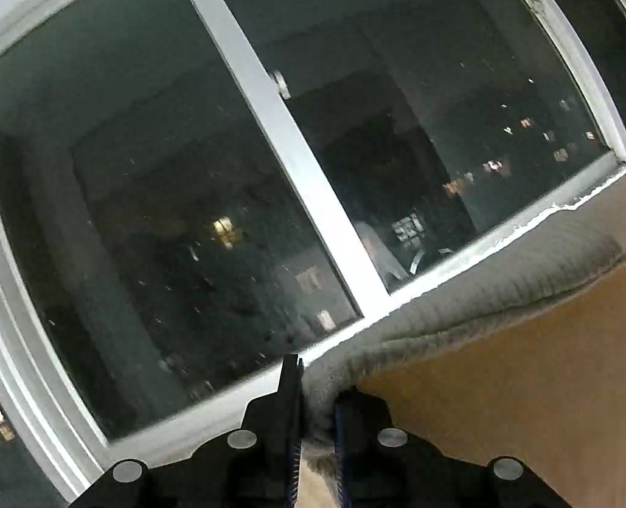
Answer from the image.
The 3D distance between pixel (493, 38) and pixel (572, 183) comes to 429 millimeters.
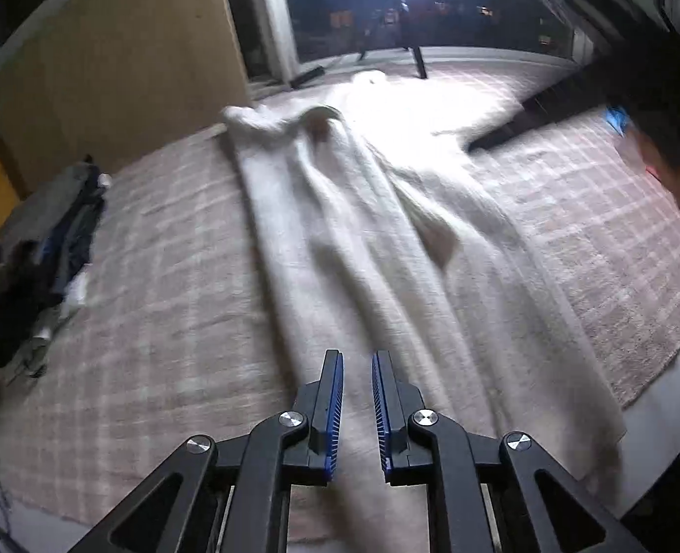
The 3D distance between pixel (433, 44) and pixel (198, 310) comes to 717 millimeters.
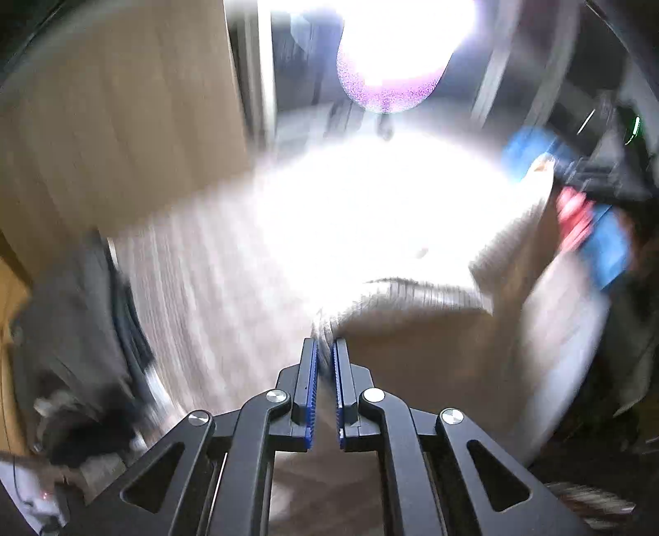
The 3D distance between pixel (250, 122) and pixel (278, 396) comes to 555 millimeters.
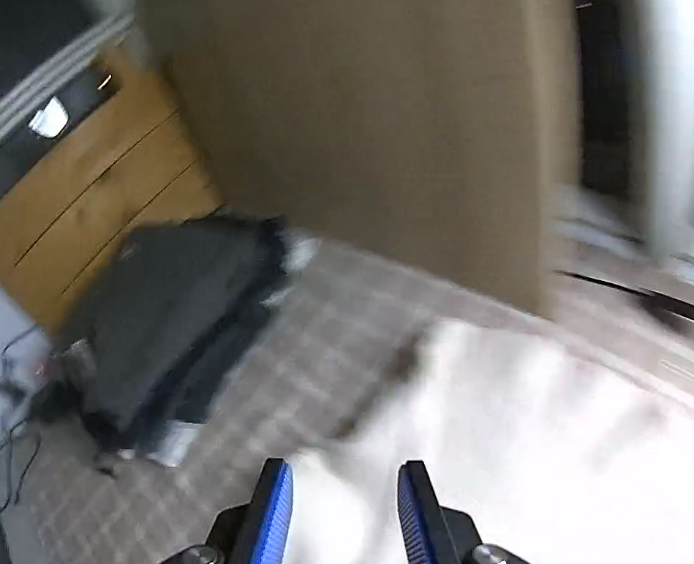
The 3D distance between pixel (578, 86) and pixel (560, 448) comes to 322 millimeters.
